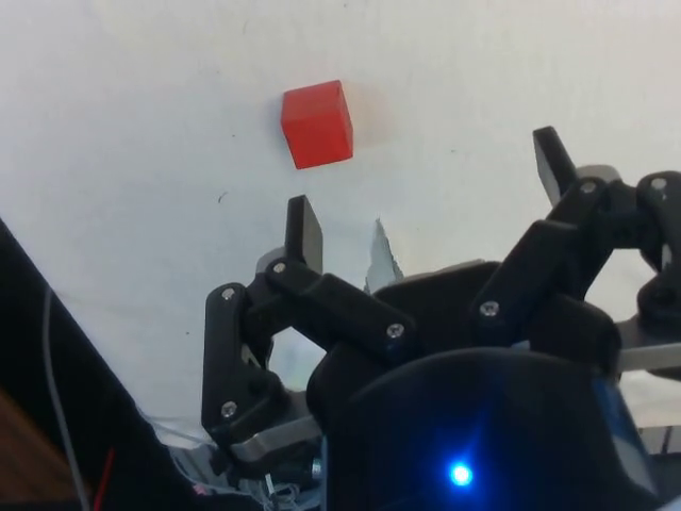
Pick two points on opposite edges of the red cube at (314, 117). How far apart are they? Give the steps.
True size: about 6.6 cm
Endpoints: (308, 86), (325, 163)
Size in the image = sqrt((325 - 308)^2 + (163 - 86)^2) = 79 px
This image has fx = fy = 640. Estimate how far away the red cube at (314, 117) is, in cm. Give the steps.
Depth = focal length * true size / size in the image = 640 * 6.6 / 79 = 53.5 cm
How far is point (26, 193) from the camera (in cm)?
63.4
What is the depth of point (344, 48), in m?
0.527
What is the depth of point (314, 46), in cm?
52.6
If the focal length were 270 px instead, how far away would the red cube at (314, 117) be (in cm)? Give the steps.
Depth = focal length * true size / size in the image = 270 * 6.6 / 79 = 22.6 cm
